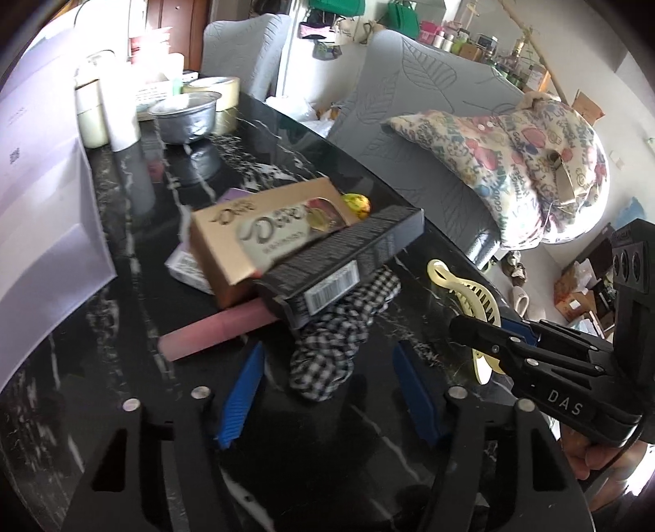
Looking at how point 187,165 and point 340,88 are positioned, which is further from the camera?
point 340,88

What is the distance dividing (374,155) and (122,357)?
1.523ft

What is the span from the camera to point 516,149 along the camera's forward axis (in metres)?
0.228

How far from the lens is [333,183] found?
0.800 ft

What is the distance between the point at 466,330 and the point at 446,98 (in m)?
0.401

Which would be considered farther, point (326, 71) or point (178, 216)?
point (326, 71)

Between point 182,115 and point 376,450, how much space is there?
34.9 cm

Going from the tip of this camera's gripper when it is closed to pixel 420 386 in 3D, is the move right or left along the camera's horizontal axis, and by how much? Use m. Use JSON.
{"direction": "right", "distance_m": 0.034}

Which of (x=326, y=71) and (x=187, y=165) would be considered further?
(x=326, y=71)

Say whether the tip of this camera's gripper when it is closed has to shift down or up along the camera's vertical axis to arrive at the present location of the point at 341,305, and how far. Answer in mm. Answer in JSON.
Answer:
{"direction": "up", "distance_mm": 21}

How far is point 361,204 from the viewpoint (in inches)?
7.55

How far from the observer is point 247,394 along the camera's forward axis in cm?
8.9

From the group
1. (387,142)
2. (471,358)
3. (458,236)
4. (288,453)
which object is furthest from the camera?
(387,142)

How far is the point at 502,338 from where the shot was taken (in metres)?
0.118

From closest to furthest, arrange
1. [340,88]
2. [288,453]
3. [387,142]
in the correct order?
1. [288,453]
2. [387,142]
3. [340,88]

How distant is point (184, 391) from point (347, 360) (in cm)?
9.3

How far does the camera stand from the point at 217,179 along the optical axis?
0.218m

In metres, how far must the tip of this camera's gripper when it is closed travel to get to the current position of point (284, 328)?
0.032

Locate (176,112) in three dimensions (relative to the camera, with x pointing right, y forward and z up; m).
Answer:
(-0.164, 0.195, 0.181)

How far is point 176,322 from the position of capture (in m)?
0.136

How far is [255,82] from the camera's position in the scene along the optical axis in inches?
16.05

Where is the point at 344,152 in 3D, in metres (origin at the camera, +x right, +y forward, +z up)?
(0.023, 0.291, 0.158)

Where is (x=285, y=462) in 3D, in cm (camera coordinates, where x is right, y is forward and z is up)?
(-2.1, 10.5, -9.8)

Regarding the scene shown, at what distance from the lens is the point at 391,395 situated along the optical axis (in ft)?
0.451

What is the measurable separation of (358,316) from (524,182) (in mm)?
293

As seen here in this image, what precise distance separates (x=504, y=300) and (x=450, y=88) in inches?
14.55

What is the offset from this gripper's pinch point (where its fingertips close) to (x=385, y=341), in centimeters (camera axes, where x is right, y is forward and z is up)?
(3.9, 2.7, -0.7)
